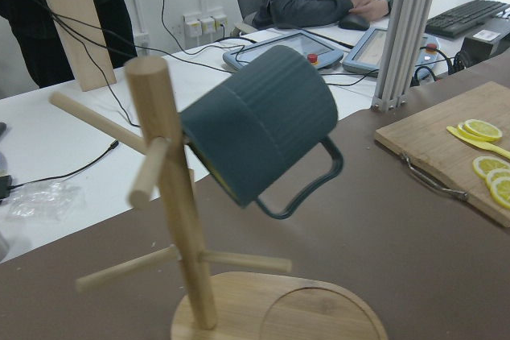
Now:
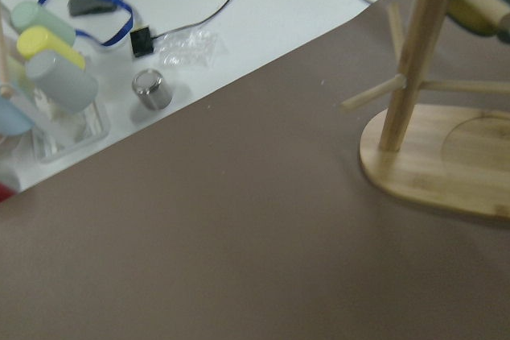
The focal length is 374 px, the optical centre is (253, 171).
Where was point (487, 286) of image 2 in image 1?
out of view
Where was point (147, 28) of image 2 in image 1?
[7, 177]
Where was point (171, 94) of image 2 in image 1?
[7, 249]
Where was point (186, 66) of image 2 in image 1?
[36, 219]
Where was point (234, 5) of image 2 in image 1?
[107, 160]
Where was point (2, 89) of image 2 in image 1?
out of view
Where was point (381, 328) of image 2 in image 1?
out of view
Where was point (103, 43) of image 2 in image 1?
out of view
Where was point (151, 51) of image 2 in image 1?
[3, 201]
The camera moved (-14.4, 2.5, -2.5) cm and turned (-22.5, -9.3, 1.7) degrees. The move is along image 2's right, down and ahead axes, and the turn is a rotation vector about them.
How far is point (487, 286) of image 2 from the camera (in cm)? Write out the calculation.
In image 1: out of view, so can't triangulate
Depth by eye ≈ 37.1 cm
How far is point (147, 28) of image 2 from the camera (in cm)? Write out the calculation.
In image 1: (7, 177)
Lens distortion: small
Corrected for the turn = (7, 177) rotated by (22.5, 9.3, -1.7) degrees = (72, 36)
Parallax in x = 72 − 147 = -75 px
Pixels from centre = 72 − 253 = -181 px
Depth = (focal length × move right − pixels from centre × move ahead) ÷ parallax = (374 × (-14.4) − (-181) × (-2.5)) ÷ (-75) = (-5385.6 − 452.5) ÷ (-75) = -5838.1 ÷ (-75) = 77.8 cm
